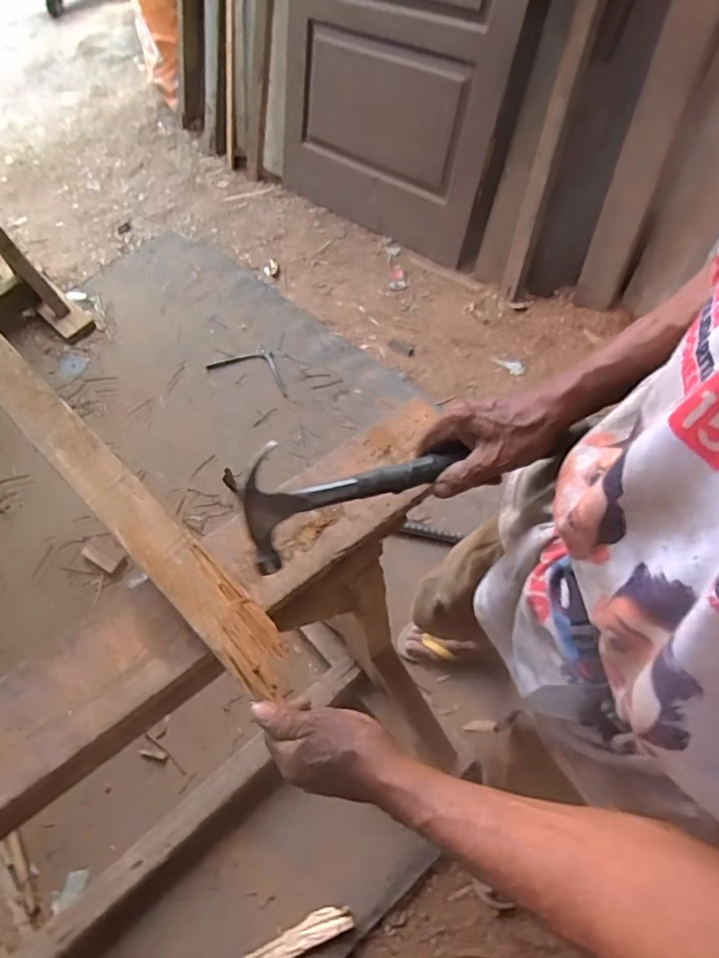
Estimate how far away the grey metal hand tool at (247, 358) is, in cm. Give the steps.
Opposite edges: (206, 366), (288, 393)
True size across the line of sight ≈ 26.9 cm
Apparent size = √((288 − 206)² + (393 − 366)²) = 86 px
Focal length ≈ 550 px
Depth = focal length × true size ÷ apparent size = 550 × 26.9 ÷ 86 = 172.0 cm
